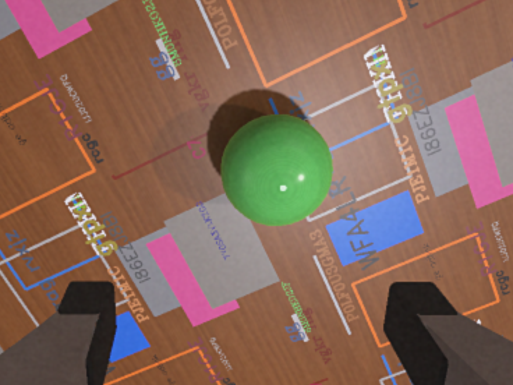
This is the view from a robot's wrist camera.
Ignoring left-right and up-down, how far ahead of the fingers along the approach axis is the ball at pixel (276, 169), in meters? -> Estimated 0.162m.
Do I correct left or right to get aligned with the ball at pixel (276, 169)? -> Hmm, right.
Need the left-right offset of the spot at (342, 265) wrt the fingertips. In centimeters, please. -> For the spot at (342, 265): 7.8cm right.
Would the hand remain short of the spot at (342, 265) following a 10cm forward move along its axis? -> yes
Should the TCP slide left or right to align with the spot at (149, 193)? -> Left, judging by the image.
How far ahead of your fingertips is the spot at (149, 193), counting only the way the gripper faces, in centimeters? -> About 21.8cm along the axis.
